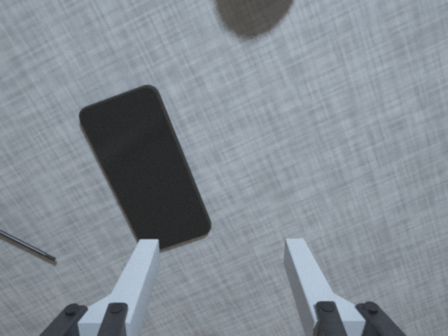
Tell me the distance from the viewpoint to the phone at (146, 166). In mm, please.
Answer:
292 millimetres
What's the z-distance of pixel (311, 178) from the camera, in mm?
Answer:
310 millimetres
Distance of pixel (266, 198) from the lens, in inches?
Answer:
12.4 inches
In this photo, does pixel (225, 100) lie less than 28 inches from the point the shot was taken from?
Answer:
yes
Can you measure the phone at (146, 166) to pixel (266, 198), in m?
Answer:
0.116 metres
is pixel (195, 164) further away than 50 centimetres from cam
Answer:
no
